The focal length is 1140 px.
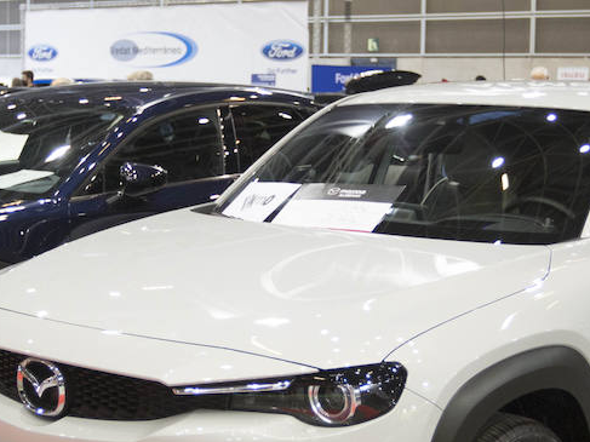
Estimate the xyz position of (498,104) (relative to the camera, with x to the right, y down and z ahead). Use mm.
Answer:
(670, -383, 3761)

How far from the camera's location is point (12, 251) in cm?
438

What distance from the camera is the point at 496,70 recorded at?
921 inches

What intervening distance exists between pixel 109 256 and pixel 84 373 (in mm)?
640

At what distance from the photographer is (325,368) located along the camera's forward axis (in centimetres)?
247

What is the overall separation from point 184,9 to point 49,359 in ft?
52.7

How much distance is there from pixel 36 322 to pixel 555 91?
6.25 feet

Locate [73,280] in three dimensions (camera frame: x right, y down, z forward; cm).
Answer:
(-60, 16, 308)

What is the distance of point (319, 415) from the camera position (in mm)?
2471

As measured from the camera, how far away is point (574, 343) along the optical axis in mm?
2937

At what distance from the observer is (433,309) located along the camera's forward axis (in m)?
2.69

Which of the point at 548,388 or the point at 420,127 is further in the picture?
the point at 420,127

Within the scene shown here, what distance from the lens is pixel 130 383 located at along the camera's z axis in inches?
104

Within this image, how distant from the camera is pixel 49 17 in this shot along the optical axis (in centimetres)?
2047

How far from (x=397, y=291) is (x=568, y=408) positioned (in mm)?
637

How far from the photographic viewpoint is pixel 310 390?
2.49 meters

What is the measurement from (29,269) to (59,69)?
17.5 metres

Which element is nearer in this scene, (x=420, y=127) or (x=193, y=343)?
(x=193, y=343)

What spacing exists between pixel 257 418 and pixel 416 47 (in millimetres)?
22639

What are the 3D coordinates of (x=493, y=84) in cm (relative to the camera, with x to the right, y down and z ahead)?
(69, -47, 396)
